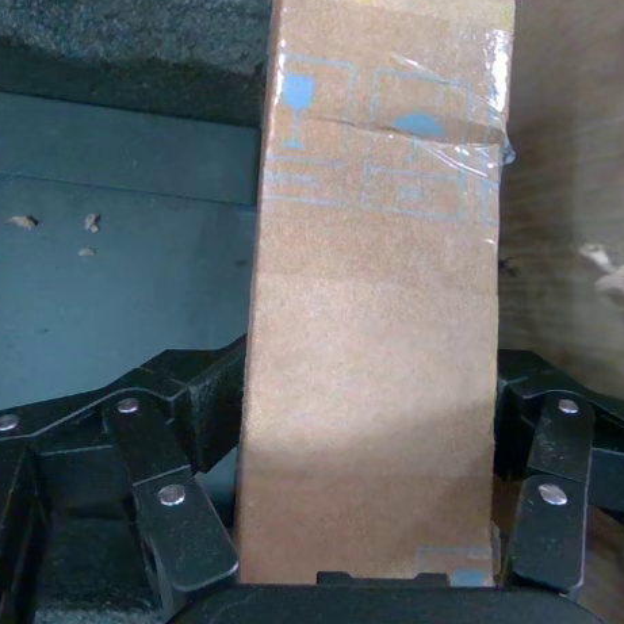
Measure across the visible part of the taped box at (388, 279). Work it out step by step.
True span ≈ 5.0 cm
Edge pixels: (255, 274), (496, 284)
Apparent span = √((496 - 255)² + (284 - 274)²) = 241 px
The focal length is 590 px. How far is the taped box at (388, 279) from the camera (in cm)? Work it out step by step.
Distance from the camera = focal length · true span / apparent span = 590 · 5.0 / 241 = 12.2 cm
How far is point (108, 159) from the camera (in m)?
0.303
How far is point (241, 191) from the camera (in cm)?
31.9
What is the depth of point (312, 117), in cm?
12.1
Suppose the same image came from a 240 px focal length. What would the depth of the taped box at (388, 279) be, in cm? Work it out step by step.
Distance from the camera = focal length · true span / apparent span = 240 · 5.0 / 241 = 5.0 cm
